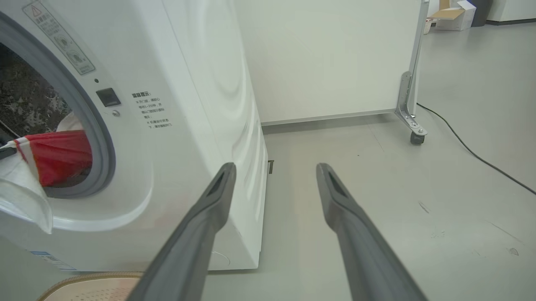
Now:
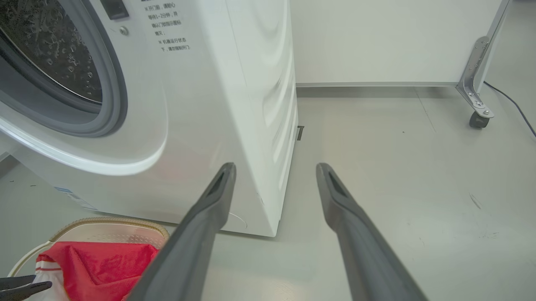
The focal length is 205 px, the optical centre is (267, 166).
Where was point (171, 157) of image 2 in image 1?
[157, 207]
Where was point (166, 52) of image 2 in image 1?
[152, 129]
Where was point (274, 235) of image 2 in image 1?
[256, 266]
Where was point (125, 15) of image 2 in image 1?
[118, 103]
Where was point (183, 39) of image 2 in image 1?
[166, 119]
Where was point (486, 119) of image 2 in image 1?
[422, 136]
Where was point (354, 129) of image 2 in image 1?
[317, 158]
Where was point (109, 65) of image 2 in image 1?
[101, 138]
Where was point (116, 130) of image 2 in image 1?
[102, 189]
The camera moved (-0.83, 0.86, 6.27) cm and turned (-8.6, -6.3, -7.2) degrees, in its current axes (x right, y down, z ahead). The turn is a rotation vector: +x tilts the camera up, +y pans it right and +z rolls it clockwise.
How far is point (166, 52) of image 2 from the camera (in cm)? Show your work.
In image 1: (152, 129)
Lens distortion: small
With the camera's turn undone = (152, 129) rotated by (8.6, 6.3, 7.2) degrees = (183, 86)
Shift in y = 86 - 52 = 34 px
Pixels from centre = 86 - 166 = -80 px
Depth = (focal length * move down - pixels from centre * move ahead) / shift = (205 * 0.86 - (-80) * 6.27) / 34 = (176.3 - (-501.6)) / 34 = 677.9 / 34 = 19.9 cm
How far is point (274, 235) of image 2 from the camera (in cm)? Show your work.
In image 1: (256, 266)
Lens distortion: small
With the camera's turn undone = (256, 266) rotated by (8.6, 6.3, 7.2) degrees = (269, 229)
Shift in y = 229 - 235 = -6 px, too small to triangulate
Depth by eye ~ 46.6 cm
